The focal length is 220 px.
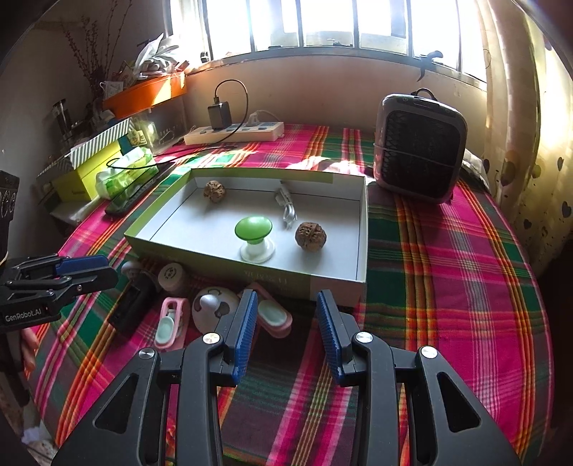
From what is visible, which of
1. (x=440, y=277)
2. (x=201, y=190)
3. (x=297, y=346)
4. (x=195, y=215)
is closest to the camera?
(x=297, y=346)

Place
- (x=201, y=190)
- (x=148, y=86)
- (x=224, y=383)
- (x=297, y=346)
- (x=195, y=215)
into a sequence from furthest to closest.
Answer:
(x=148, y=86) → (x=201, y=190) → (x=195, y=215) → (x=297, y=346) → (x=224, y=383)

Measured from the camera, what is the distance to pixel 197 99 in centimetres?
55.9

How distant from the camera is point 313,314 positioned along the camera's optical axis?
163 mm

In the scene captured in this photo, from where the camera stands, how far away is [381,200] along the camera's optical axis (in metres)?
0.259

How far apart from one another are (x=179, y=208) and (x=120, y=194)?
0.614 ft

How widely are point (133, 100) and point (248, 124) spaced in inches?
13.26

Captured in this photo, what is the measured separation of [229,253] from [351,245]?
0.396ft

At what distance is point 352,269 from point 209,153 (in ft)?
1.270

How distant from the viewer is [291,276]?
15.2cm

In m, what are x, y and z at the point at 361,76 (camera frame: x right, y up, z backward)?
(0.187, 0.402, -0.408)

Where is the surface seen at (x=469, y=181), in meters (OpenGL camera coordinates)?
(0.352, 0.112, -0.300)

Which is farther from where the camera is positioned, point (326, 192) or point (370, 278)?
point (326, 192)

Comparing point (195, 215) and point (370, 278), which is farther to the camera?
point (195, 215)

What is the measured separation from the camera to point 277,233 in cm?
22.8

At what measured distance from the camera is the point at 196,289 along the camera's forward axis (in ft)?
0.610

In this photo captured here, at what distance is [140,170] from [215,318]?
38.7cm

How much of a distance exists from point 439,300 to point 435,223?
0.364 ft

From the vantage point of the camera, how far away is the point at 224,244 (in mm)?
223

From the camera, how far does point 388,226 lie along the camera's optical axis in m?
0.226

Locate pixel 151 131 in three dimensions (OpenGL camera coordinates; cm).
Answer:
(-37.9, 31.0, -48.4)

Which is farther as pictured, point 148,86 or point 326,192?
point 148,86

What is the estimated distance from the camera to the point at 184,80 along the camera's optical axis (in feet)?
1.596
